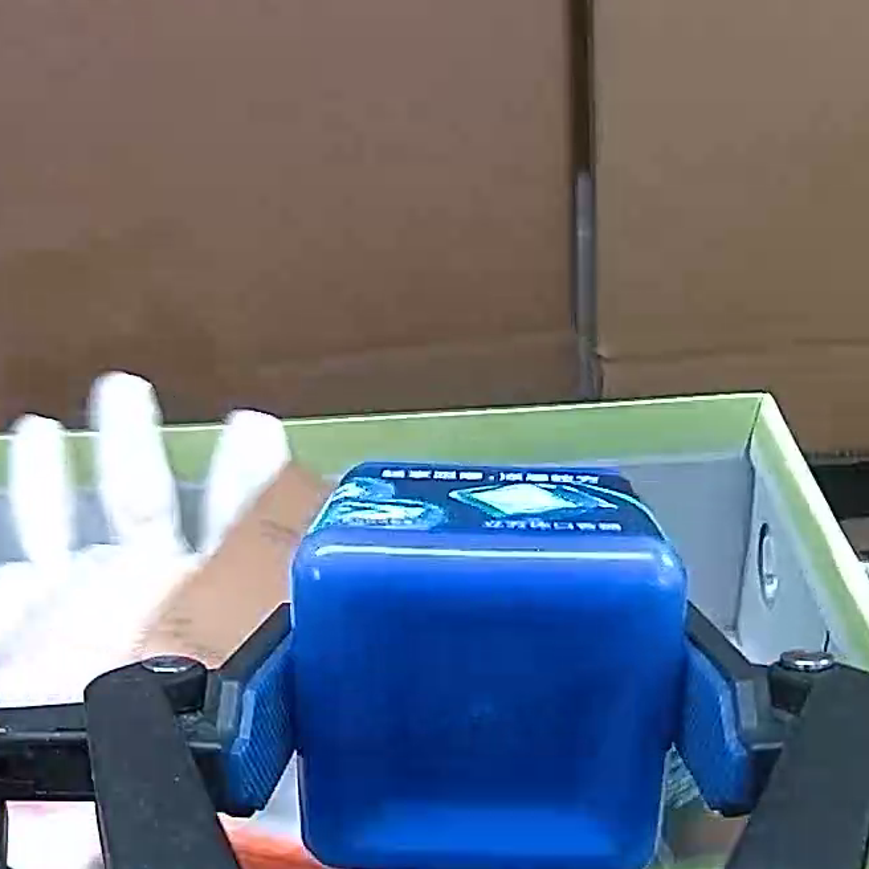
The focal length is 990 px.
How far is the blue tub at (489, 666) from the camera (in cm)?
11.2
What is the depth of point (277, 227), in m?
0.306
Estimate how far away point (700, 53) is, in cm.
30.0
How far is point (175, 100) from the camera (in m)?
0.284
